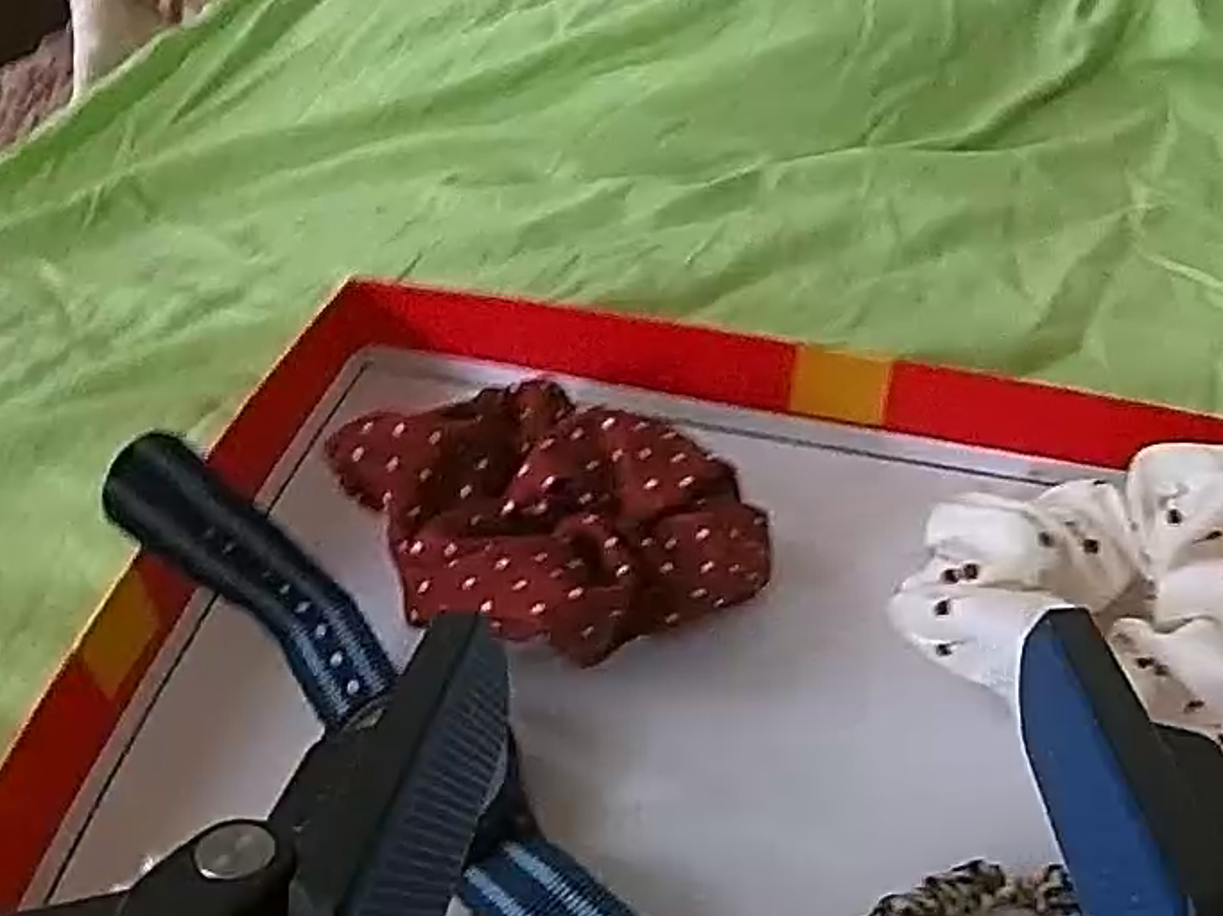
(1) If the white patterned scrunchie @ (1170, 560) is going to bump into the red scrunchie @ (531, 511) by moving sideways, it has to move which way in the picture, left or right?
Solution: left
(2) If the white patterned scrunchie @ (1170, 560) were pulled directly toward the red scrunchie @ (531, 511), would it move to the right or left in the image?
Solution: left
